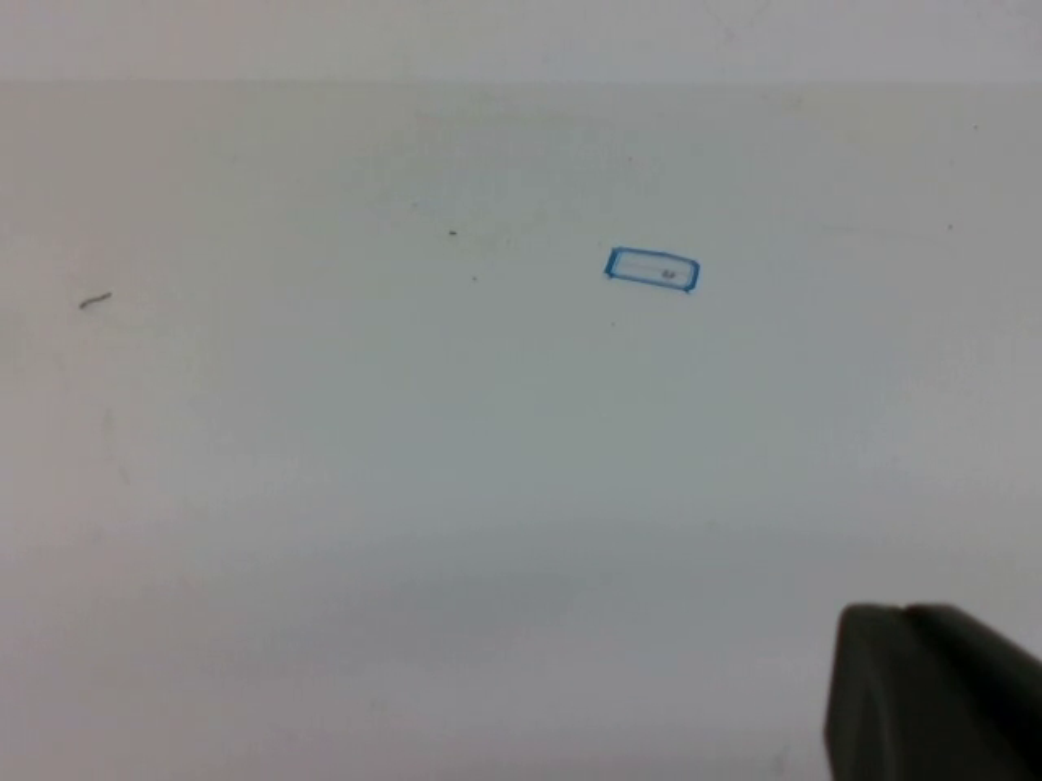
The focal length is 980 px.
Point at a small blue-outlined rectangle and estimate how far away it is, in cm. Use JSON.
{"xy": [645, 267], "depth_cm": 42.0}
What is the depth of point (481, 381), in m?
0.363
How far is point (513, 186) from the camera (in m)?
0.461
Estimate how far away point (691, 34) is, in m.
0.528
